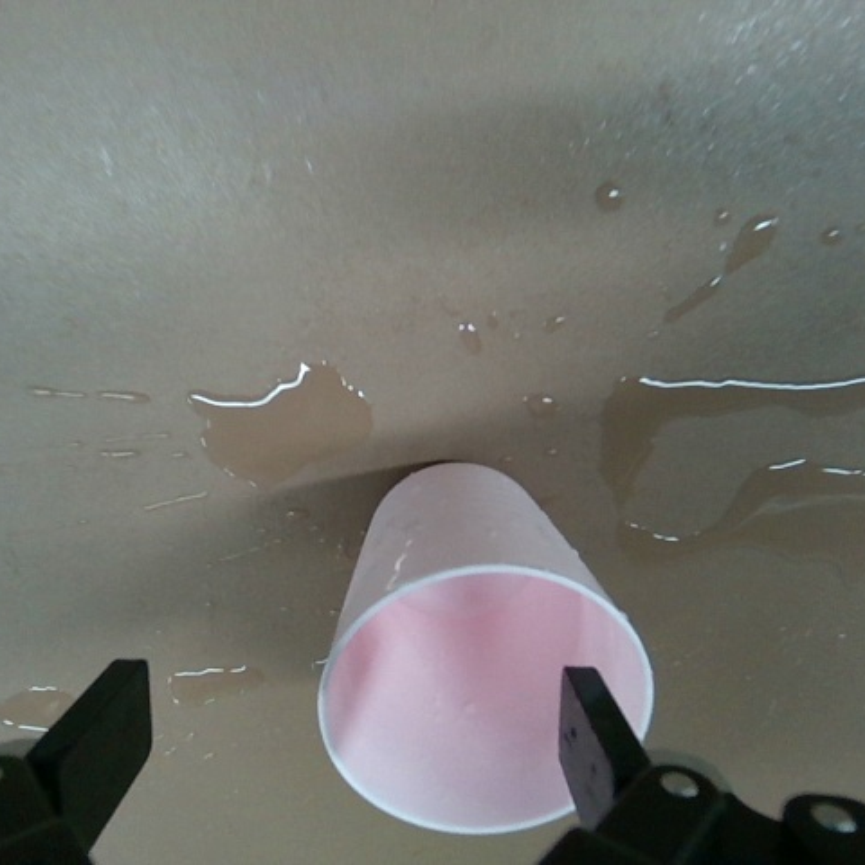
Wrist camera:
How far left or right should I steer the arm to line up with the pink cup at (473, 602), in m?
right 0.035
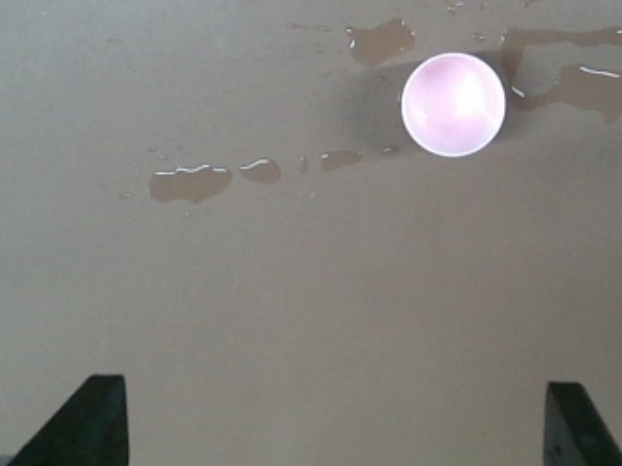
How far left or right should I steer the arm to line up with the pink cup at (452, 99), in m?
right 0.063
